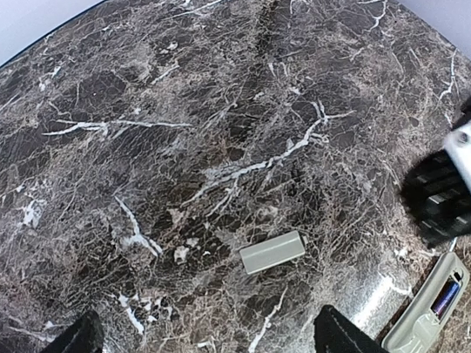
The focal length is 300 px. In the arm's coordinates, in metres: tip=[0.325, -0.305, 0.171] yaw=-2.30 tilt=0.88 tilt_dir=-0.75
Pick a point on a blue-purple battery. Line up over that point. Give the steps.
Blue-purple battery: at (449, 291)
Where the gripper would land: (205, 314)
Offset right in the image ≈ 0.247 m
Offset up in the image ≈ -0.011 m, ignoring height (the point only appears above the landing spot because of the viewpoint)
Image right, in the arm's axes = (cos(yaw), sin(yaw)) = (cos(-2.30), sin(-2.30)) = (-0.666, -0.746)
Image up, in the arm's axes = (-sin(yaw), cos(yaw)) = (0.746, -0.666)
Move = offset right × image right + offset up × image up = 0.247 × (-0.666, -0.746) + (-0.011) × (0.746, -0.666) = (-0.173, -0.177) m
Target = tip + move = (0.325, -0.305) + (-0.173, -0.177) = (0.152, -0.482) m
Length of the move = √((-0.173)² + (-0.177)²) = 0.248 m
Lined up already (within 0.02 m)? 0.248 ≥ 0.02, so no
